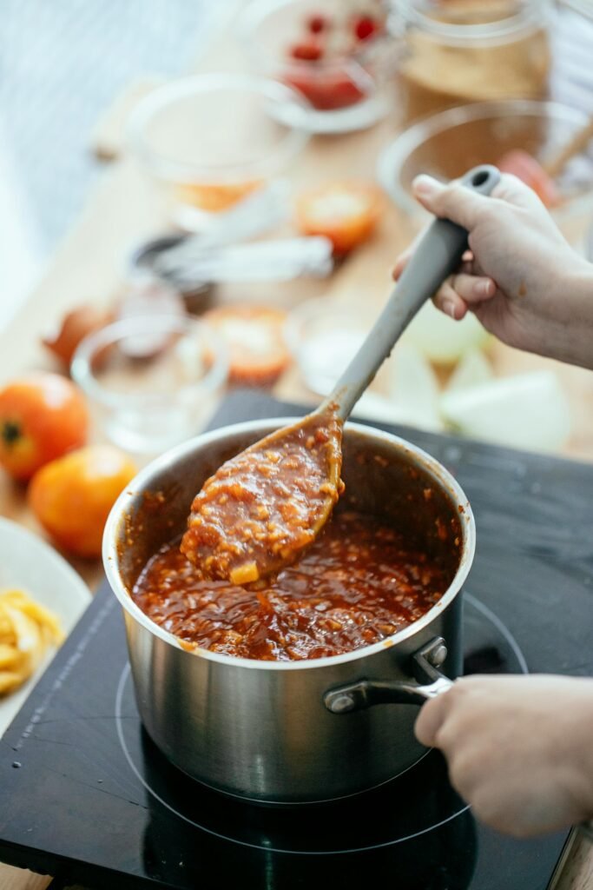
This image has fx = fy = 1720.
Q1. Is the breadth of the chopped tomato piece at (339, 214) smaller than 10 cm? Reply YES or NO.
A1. YES

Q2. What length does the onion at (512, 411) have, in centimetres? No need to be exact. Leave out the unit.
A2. 7

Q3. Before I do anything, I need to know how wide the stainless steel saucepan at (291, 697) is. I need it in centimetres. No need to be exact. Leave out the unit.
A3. 16

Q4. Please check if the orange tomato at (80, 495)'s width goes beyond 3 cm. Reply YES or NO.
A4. YES

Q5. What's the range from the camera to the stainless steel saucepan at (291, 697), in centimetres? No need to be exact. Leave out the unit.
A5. 71

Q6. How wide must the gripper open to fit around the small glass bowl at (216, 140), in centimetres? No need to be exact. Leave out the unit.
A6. 12

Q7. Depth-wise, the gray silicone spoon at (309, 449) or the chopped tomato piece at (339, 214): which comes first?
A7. gray silicone spoon

